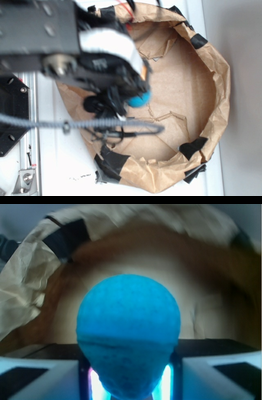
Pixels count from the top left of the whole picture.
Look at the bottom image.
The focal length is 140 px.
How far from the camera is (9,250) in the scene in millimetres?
186

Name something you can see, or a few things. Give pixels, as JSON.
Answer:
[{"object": "blue ball", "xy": [127, 335]}]
